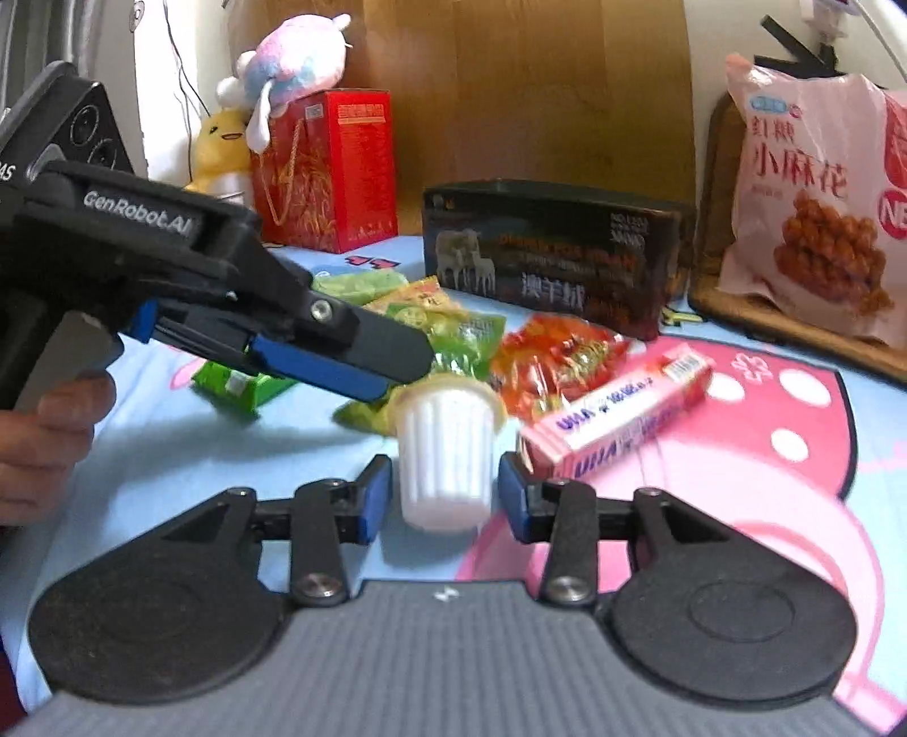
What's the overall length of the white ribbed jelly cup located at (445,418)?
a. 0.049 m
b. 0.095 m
a. 0.049 m

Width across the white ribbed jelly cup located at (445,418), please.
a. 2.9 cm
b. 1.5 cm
a. 2.9 cm

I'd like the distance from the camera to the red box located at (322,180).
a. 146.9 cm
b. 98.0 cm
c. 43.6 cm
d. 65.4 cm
c. 43.6 cm

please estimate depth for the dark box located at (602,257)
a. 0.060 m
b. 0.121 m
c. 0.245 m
c. 0.245 m

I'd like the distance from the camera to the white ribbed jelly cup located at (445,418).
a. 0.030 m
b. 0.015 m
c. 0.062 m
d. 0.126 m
d. 0.126 m

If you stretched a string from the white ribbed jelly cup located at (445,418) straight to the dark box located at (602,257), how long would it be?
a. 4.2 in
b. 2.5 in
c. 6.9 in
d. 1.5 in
c. 6.9 in

